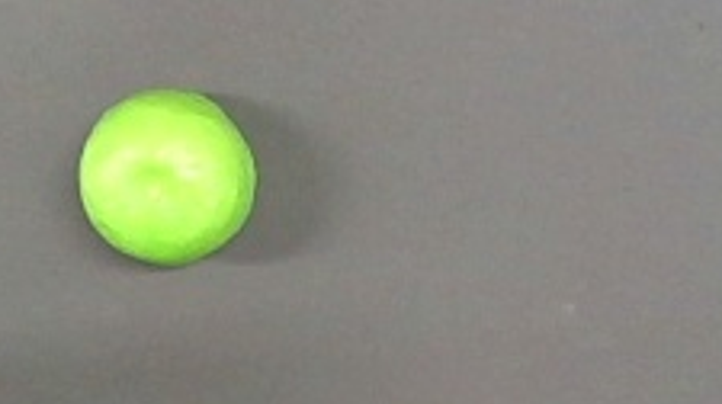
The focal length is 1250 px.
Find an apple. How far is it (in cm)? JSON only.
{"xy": [171, 181], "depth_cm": 52.8}
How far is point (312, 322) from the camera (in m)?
0.61
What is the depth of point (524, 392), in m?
0.61
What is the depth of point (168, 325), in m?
0.61
